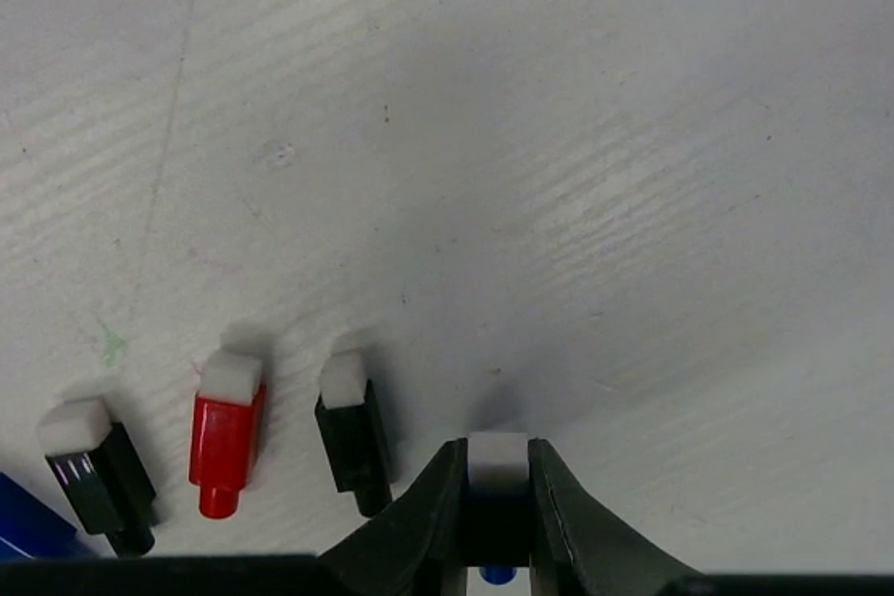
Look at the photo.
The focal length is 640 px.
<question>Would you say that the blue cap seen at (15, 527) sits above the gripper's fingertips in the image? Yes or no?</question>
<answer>no</answer>
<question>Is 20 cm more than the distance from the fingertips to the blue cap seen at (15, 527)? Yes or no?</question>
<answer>yes</answer>
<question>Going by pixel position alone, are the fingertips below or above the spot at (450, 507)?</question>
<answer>above</answer>
